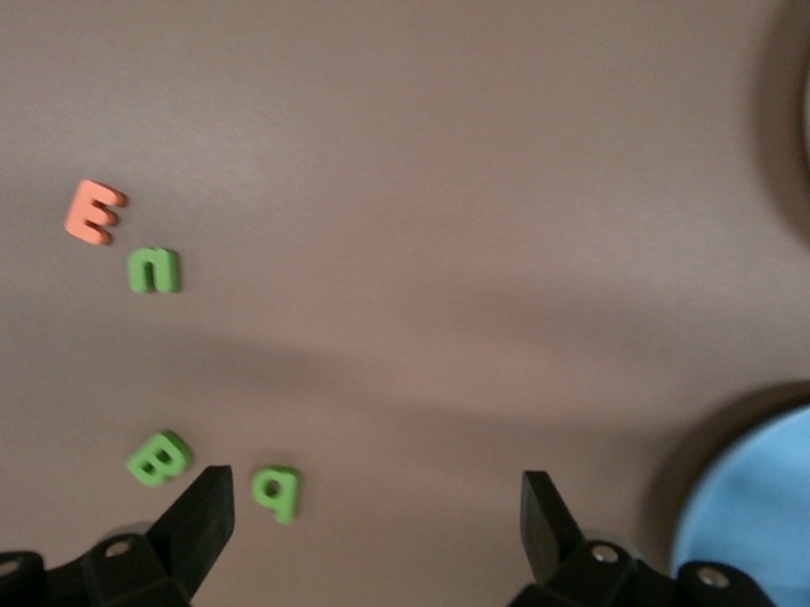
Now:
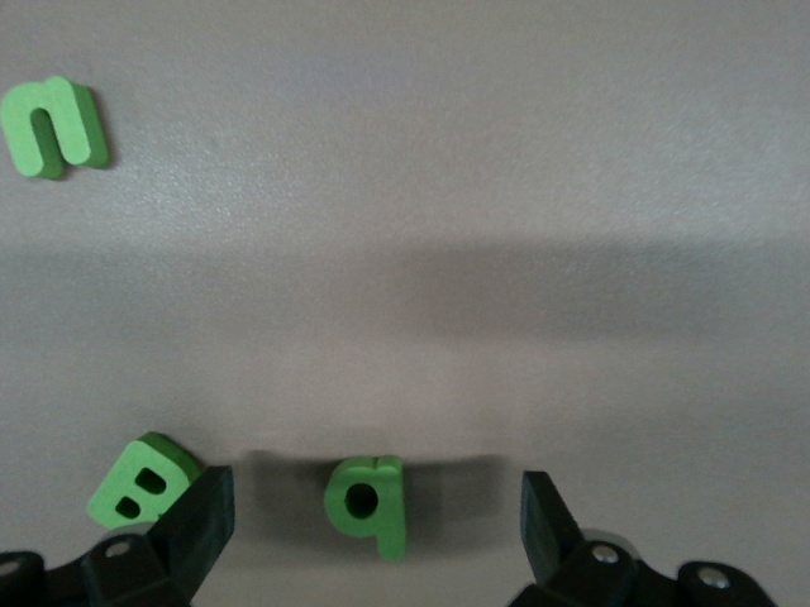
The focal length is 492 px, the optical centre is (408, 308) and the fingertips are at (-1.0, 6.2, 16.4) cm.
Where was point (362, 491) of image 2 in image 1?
[274, 484]
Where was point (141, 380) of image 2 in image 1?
[167, 400]
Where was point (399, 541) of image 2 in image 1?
[289, 513]
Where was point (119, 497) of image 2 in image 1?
[145, 462]
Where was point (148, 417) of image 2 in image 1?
[167, 421]
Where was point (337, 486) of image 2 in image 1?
[260, 479]
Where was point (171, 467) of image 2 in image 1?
[176, 451]
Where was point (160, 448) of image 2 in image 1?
[171, 439]
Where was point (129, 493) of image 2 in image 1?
[151, 461]
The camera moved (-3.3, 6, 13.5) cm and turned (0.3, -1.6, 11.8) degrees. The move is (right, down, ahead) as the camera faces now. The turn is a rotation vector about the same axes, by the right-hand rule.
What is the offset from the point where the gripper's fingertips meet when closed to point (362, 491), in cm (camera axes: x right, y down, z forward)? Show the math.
In image 1: (274, 484)
Lens distortion: small
Corrected for the turn = (274, 484) rotated by (-0.3, 1.6, -11.8) degrees = (327, 508)
Disparity in x = 327 − 362 = -35 px
Pixels from centre = 327 − 408 = -81 px
Depth = (focal length × move right − pixels from centre × move ahead) ÷ disparity = (492 × (-3.3) − (-81) × 13.5) ÷ (-35) = (-1623.6 − (-1093.5)) ÷ (-35) = -530.1 ÷ (-35) = 15.1 cm
Right of the camera = (x − centre x) × depth ÷ focal length = (362 − 408) × 15.1 ÷ 492 = -1.4 cm
Down from the camera = (y − centre y) × depth ÷ focal length = (491 − 308) × 15.1 ÷ 492 = 5.6 cm
Offset = (right, down, depth) − fingertips = (-1.4, 5.6, 15.1) − (-1.0, 6.2, 16.4) = (-0.4, -0.6, -1.3) cm
Between the fingers? yes
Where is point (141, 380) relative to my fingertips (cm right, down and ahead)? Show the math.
In image 1: (167, 400)
Lens distortion: small
Corrected for the turn = (167, 400) rotated by (-0.3, 1.6, -11.8) degrees = (207, 447)
Disparity in y = 447 − 380 = 67 px
Pixels from centre = 447 − 308 = 139 px
Depth = (focal length × move down − pixels from centre × move ahead) ÷ disparity = (492 × 6 − 139 × 13.5) ÷ 67 = (2952 − 1876.5) ÷ 67 = 1075.5 ÷ 67 = 16.1 cm
Right of the camera = (x − centre x) × depth ÷ focal length = (141 − 408) × 16.1 ÷ 492 = -8.7 cm
Down from the camera = (y − centre y) × depth ÷ focal length = (380 − 308) × 16.1 ÷ 492 = 2.4 cm
Offset = (right, down, depth) − fingertips = (-8.7, 2.4, 16.1) − (-1.0, 6.2, 16.4) = (-7.7, -3.8, -0.3) cm
Between the fingers? no
